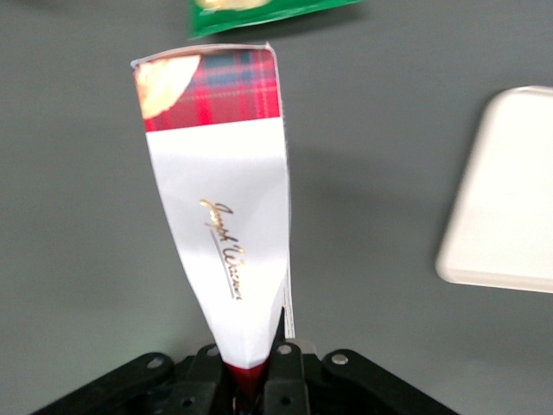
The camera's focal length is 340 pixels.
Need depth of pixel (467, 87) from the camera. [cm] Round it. Estimated at 38 cm.
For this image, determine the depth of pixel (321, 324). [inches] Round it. The depth is 20 in.
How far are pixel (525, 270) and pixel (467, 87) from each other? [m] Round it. approx 0.25 m
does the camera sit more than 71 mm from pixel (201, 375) Yep
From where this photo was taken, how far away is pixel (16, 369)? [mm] 583 mm from the camera.
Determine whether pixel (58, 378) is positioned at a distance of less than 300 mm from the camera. Nope
